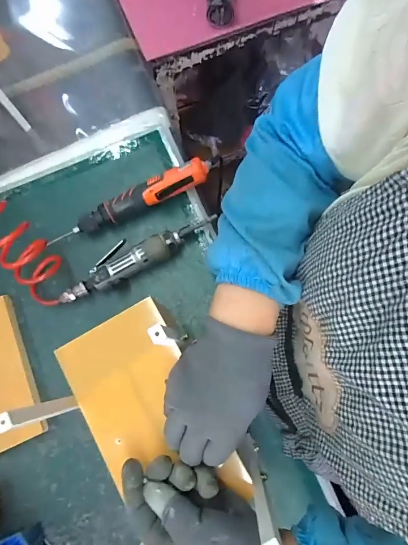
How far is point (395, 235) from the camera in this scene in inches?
7.79

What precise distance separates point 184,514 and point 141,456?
0.081 m

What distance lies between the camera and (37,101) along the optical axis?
648mm

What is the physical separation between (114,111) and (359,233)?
548mm

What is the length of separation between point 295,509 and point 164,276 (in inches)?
15.59

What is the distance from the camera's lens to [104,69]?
650mm

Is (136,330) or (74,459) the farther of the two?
(74,459)

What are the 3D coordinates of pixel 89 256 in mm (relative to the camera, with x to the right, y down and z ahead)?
(-201, -23, 582)

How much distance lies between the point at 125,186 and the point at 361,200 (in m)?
0.462

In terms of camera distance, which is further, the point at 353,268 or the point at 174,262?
the point at 174,262

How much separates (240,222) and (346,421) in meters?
0.175

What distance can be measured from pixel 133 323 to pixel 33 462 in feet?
1.056

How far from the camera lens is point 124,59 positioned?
66.0 centimetres

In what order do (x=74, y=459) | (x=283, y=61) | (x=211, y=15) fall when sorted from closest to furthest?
1. (x=74, y=459)
2. (x=211, y=15)
3. (x=283, y=61)

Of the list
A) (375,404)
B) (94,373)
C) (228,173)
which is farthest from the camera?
(228,173)

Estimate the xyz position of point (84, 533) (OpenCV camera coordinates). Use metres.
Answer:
(-0.177, 0.384, 0.461)

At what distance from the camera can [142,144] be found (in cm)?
59.8

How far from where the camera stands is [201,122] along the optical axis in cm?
106.8

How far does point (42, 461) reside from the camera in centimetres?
48.7

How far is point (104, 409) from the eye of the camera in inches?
13.16

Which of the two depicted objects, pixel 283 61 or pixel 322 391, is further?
pixel 283 61

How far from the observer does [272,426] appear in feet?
1.563

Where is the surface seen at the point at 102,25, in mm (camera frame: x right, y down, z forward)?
(-221, -526, 751)
